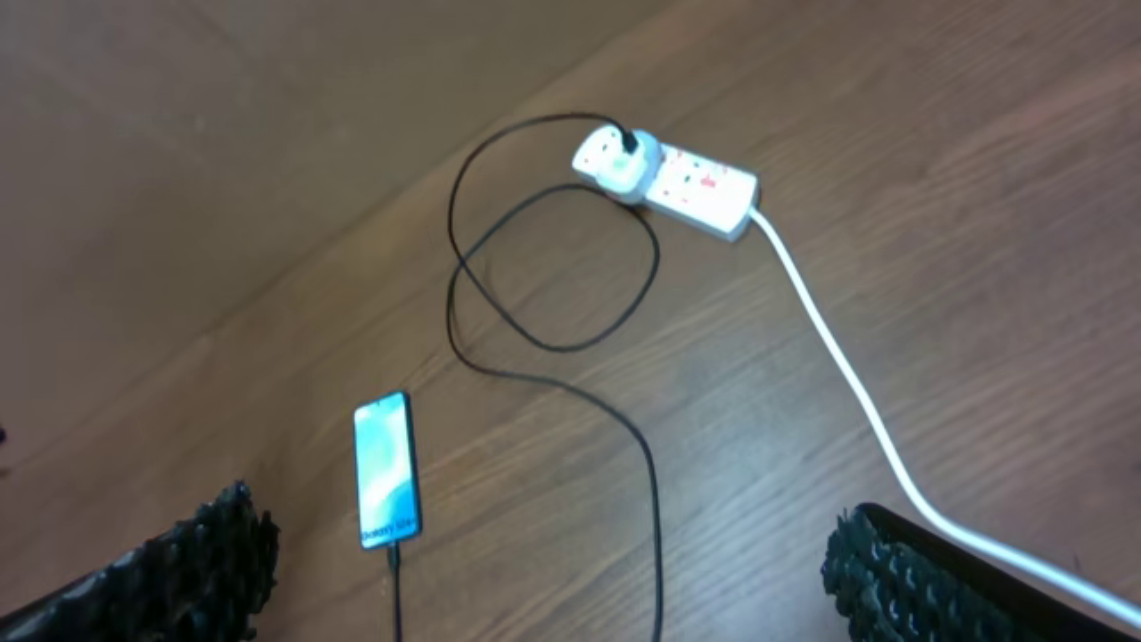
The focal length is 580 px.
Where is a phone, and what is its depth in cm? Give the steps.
Location: (385, 475)
Opposite edges: (379, 400), (392, 542)
Apparent span = sqrt((392 - 379)**2 + (542 - 400)**2) = 143 px
Real span ~ 15.6 cm
Distance = focal length * real span / apparent span = 580 * 15.6 / 143 = 63.3 cm
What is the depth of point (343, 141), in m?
0.702
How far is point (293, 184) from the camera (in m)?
0.722
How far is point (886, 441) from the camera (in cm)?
45.0
